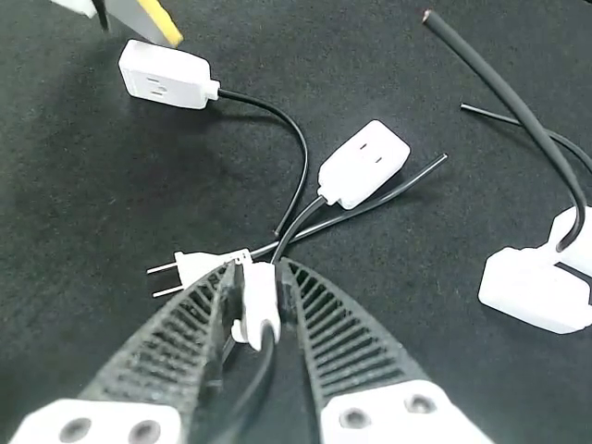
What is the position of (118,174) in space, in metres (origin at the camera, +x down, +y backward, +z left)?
(-0.023, -0.241, 0.098)

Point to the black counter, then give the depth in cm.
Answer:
(83,186), 23.6 cm

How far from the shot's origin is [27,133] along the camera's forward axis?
0.247 m

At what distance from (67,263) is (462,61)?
0.283 m

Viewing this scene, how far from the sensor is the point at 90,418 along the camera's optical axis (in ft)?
0.240

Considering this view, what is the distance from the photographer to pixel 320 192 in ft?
0.780

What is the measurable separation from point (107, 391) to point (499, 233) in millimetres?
229

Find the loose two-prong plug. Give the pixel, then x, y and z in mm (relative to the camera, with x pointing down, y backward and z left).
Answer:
(198, 267), at (26, -212, 46)

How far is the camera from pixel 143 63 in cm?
24.0

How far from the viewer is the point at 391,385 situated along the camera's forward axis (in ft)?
0.272

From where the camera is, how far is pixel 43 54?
0.889 ft

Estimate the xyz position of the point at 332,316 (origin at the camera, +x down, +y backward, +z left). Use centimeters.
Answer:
(2.5, -10.3, -1.0)

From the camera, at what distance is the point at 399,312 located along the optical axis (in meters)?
0.222

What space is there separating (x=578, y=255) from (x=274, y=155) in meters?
0.179

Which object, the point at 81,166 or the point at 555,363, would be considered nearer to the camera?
the point at 555,363

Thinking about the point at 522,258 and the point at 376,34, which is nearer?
the point at 522,258

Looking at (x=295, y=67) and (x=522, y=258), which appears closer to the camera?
(x=522, y=258)

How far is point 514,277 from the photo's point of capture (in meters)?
0.213

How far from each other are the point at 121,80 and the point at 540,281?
266 millimetres
